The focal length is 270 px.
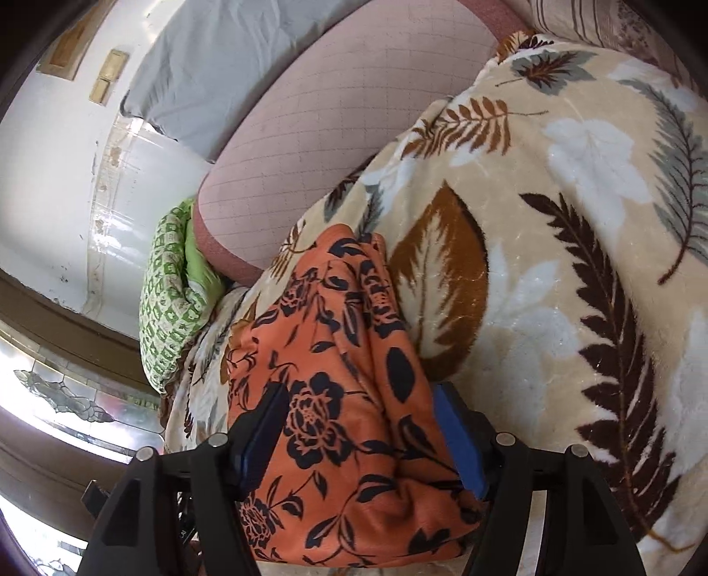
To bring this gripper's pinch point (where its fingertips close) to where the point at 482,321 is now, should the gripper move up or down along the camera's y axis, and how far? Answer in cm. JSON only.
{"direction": "up", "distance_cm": 3.1}

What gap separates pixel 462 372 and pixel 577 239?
0.112 m

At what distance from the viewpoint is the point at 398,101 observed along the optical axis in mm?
303

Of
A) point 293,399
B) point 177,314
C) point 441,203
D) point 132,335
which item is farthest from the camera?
point 132,335

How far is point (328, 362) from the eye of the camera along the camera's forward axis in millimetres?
167

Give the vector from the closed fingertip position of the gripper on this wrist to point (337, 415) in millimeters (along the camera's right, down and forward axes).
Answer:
(-13, 23, 21)

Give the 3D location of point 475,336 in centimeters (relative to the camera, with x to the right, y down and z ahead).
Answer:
(7.3, 1.5, 15.9)

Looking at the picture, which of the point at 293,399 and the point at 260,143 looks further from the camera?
the point at 260,143

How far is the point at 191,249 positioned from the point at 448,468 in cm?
65.7

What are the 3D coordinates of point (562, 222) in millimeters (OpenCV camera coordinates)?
(129, -57, 130)

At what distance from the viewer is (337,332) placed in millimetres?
176

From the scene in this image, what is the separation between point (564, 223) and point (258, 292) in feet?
1.476

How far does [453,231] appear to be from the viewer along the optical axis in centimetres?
19.6

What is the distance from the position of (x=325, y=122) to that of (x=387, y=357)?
36.0cm

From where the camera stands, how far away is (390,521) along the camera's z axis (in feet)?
0.320

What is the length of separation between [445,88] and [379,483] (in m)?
0.459

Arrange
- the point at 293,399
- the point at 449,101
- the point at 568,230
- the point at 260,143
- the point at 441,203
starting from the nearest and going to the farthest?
the point at 568,230 → the point at 293,399 → the point at 441,203 → the point at 449,101 → the point at 260,143

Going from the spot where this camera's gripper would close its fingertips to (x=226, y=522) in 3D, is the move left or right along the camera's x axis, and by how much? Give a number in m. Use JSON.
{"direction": "left", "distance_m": 0.031}

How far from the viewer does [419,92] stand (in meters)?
0.291

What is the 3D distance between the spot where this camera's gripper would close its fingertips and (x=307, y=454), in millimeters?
72

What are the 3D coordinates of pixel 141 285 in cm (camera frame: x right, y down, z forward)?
(-89.4, -11.0, 85.6)

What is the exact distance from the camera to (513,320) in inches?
5.64

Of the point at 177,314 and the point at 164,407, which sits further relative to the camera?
the point at 164,407

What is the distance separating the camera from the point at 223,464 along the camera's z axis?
65 millimetres

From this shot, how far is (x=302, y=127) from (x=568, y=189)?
0.368 meters

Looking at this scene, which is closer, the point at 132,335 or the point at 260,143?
the point at 260,143

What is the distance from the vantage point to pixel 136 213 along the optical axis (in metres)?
0.623
